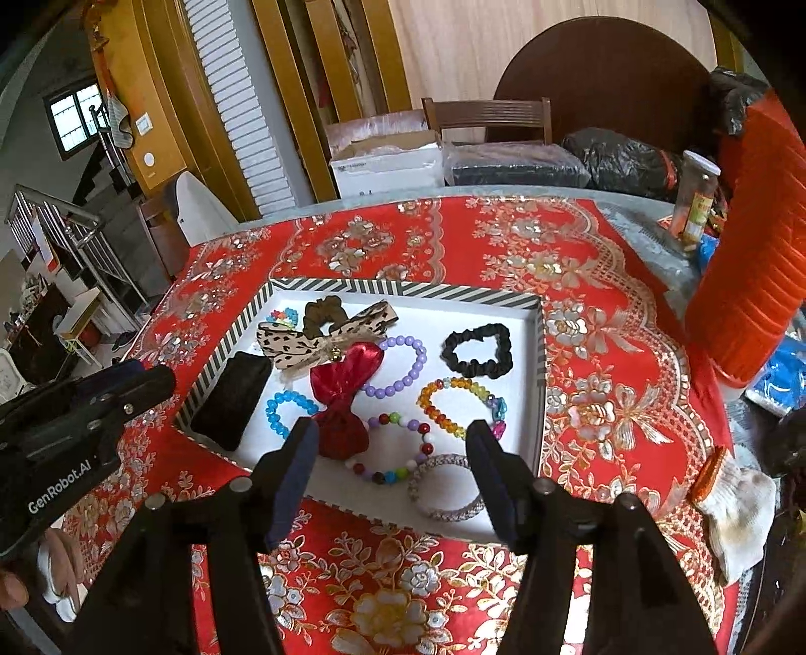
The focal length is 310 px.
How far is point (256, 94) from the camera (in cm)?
75.7
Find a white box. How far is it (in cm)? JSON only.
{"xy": [393, 162], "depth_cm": 60.7}
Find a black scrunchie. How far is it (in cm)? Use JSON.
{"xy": [493, 369], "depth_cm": 26.6}
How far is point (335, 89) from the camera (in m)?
0.756
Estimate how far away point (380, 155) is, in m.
0.601
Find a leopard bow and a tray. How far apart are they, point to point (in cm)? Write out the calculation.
Leopard bow: at (292, 351), depth ≈ 30.4 cm
Tray: at (432, 312), depth ≈ 33.4 cm
Difference in the image plane ≈ 15.2 cm
Depth difference = 33.4 − 30.4 = 3.0 cm
Distance = √(difference in the image plane² + depth difference²) = √(15.2² + 3.0²) = 15.5 cm
